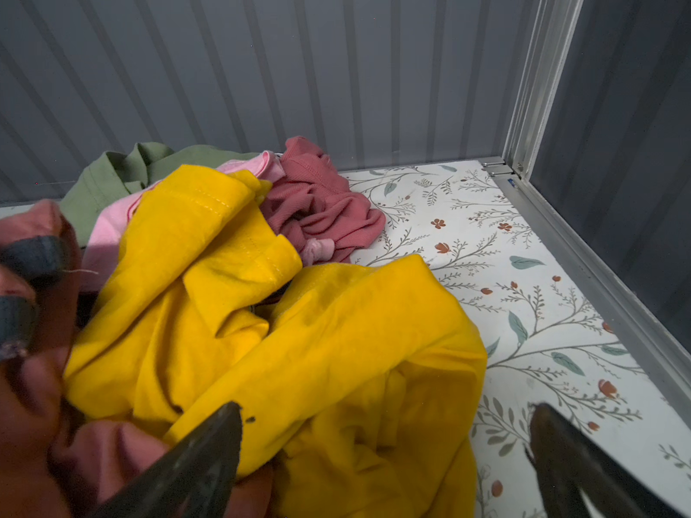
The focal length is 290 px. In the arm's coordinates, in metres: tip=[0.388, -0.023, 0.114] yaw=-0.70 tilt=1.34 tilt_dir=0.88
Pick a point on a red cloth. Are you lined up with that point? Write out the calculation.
Red cloth: at (311, 206)
Spot straight below the gripper: (386, 488)
Offset right in the picture ~ -0.065 m
Offset up in the picture ~ 0.181 m
Picture right, in the arm's axes = (cos(yaw), sin(yaw)) = (cos(-0.70), sin(-0.70)) = (0.765, -0.644)
Picture up, in the arm's axes = (-sin(yaw), cos(yaw)) = (0.644, 0.765)
Move = offset right * picture right + offset up * picture up = -0.065 * (0.765, -0.644) + 0.181 * (0.644, 0.765) = (0.067, 0.180) m
New position = tip + move = (0.388, -0.023) + (0.067, 0.180) = (0.455, 0.157) m
Length of the move = sqrt(0.067**2 + 0.180**2) = 0.192 m
Lined up (within 0.02 m)? 0.192 >= 0.02, so no
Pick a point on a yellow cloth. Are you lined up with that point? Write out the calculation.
Yellow cloth: at (354, 374)
Spot straight below the gripper: (386, 488)
Offset right in the picture ~ -0.014 m
Offset up in the picture ~ 0.030 m
Picture right, in the arm's axes = (cos(yaw), sin(yaw)) = (cos(-0.70), sin(-0.70)) = (0.765, -0.644)
Picture up, in the arm's axes = (-sin(yaw), cos(yaw)) = (0.644, 0.765)
Move = offset right * picture right + offset up * picture up = -0.014 * (0.765, -0.644) + 0.030 * (0.644, 0.765) = (0.009, 0.032) m
New position = tip + move = (0.388, -0.023) + (0.009, 0.032) = (0.397, 0.009) m
Length of the move = sqrt(0.009**2 + 0.032**2) = 0.033 m
Lined up (within 0.02 m)? 0.033 >= 0.02, so no
